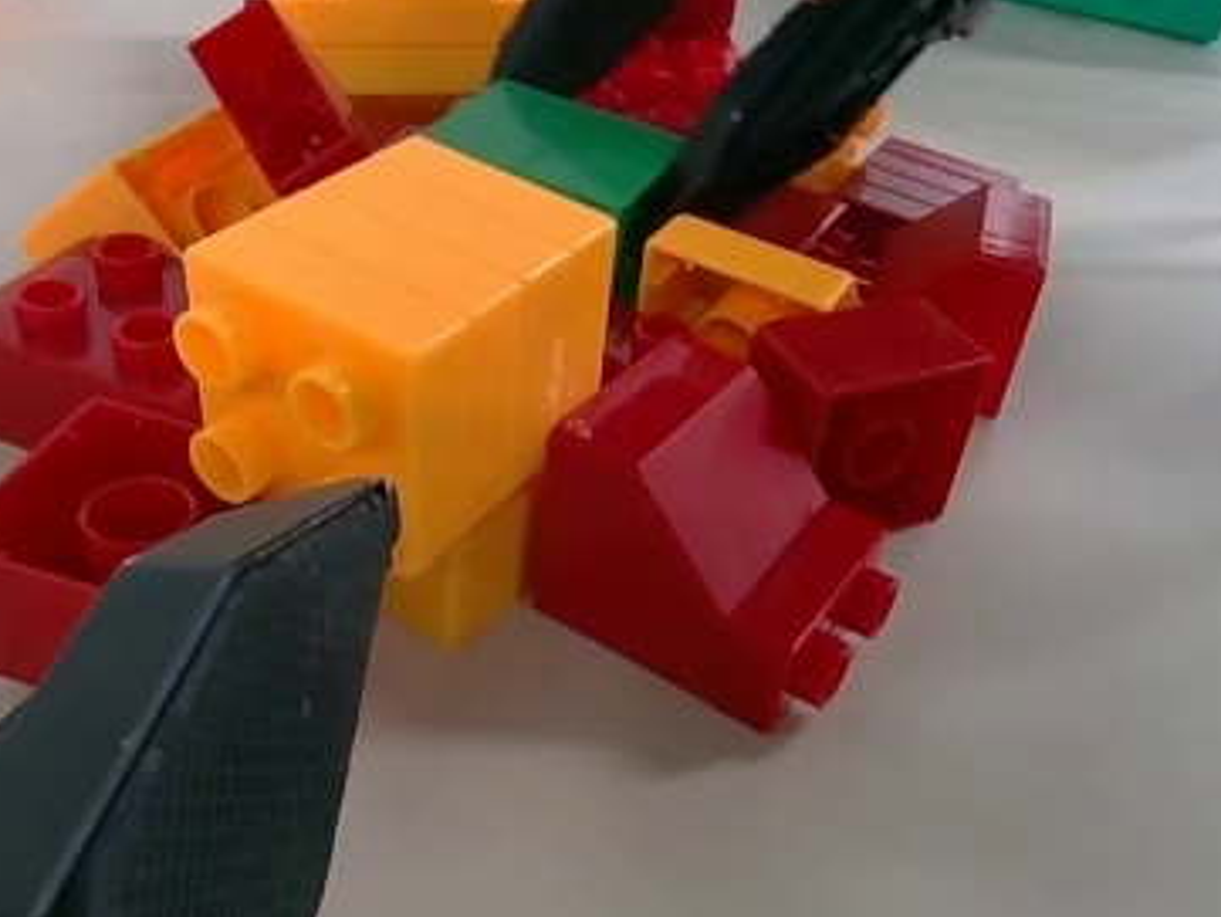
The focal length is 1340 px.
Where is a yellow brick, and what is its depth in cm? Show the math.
Location: (377, 326)
Edges: (186, 255), (557, 419)
Size in the image = √((557 - 186)² + (419 - 255)²) = 406 px
True size ≈ 4.7 cm
Depth = focal length · true size / size in the image = 1340 · 4.7 / 406 = 15.5 cm
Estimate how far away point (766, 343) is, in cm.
19.3
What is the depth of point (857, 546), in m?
0.185
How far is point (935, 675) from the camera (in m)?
0.193
